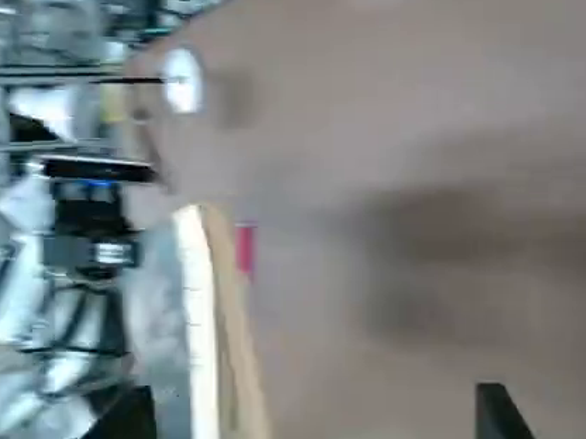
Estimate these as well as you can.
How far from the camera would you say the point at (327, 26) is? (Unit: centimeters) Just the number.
77
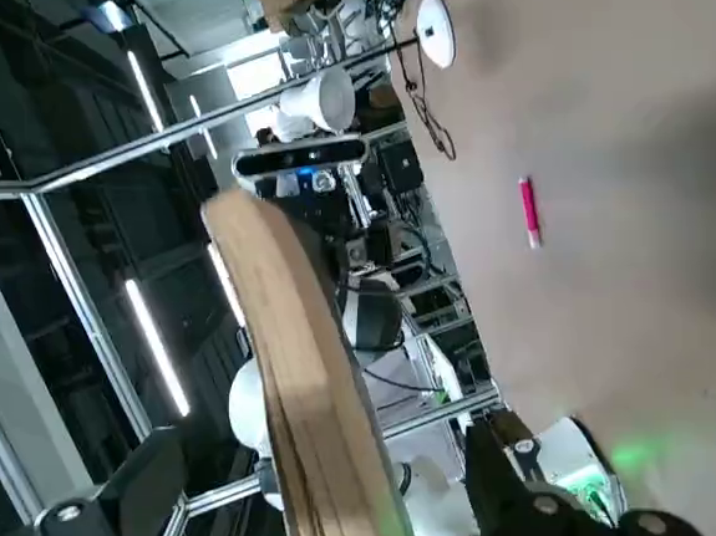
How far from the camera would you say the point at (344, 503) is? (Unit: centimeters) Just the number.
12
